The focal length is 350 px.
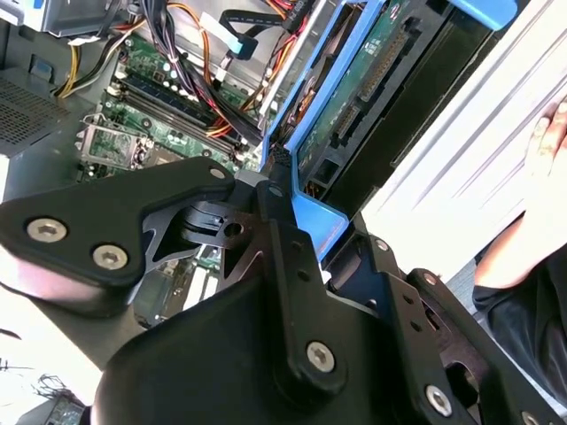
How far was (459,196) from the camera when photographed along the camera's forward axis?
1.524 ft

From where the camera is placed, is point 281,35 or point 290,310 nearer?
point 290,310

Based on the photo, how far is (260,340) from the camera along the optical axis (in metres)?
0.07

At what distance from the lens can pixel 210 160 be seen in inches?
4.41

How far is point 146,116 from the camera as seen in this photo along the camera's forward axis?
0.40 metres

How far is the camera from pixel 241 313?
7.1 centimetres

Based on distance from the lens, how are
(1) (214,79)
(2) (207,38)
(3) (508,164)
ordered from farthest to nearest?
(3) (508,164) → (2) (207,38) → (1) (214,79)

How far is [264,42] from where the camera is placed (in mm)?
371

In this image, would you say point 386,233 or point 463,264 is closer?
point 386,233

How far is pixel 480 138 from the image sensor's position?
1.392 feet

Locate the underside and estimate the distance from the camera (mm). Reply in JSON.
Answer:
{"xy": [376, 76], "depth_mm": 115}

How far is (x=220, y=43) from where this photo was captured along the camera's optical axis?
0.37 meters

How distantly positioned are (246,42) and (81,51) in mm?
235

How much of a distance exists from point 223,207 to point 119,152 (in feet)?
1.21

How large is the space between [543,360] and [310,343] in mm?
723

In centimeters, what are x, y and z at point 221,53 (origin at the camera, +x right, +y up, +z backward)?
(-6.5, 16.9, -37.7)

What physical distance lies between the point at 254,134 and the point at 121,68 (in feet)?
0.54

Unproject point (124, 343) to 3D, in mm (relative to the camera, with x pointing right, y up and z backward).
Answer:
(-29, -24, -64)
